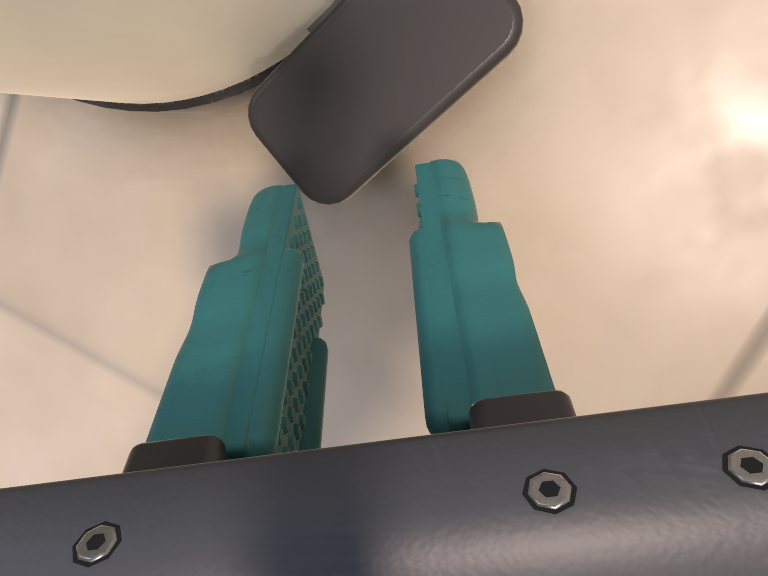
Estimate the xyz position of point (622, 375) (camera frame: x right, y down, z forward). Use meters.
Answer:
(0.095, 0.035, 0.263)

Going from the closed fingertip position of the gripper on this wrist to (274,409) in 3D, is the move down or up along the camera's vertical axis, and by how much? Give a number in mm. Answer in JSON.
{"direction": "down", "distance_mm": 31}

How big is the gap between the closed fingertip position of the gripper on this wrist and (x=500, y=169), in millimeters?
121

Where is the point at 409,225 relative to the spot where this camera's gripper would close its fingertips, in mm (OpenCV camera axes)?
(14, -12, 119)

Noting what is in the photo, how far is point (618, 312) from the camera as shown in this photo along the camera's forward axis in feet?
0.848

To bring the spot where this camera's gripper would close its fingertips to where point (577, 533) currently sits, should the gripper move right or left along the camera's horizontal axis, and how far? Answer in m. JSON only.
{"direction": "right", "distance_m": 0.020}

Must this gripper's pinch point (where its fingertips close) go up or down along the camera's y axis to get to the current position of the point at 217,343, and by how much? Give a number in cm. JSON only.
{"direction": "down", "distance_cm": 2.3}

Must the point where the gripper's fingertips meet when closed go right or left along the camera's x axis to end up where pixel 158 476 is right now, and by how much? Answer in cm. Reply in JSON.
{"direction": "left", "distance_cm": 2.0}

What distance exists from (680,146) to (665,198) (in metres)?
0.019

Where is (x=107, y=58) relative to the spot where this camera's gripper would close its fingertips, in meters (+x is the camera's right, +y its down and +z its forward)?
(-0.069, -0.047, 0.023)

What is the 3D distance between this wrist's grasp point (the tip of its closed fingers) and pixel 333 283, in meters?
0.134

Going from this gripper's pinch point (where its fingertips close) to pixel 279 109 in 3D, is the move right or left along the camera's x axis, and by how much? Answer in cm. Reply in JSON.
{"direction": "left", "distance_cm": 3.2}

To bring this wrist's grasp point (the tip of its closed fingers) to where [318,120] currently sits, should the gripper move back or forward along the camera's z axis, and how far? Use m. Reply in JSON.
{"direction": "forward", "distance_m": 0.075}

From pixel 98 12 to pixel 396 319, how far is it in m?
0.168

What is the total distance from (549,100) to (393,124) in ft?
0.218

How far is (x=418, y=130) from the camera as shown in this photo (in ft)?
0.725

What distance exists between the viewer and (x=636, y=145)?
0.801 feet

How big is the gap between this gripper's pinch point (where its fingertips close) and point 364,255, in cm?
12.7

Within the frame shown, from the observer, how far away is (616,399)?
0.266 metres

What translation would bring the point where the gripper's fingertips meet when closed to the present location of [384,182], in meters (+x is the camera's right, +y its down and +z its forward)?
(0.004, -0.029, 0.118)
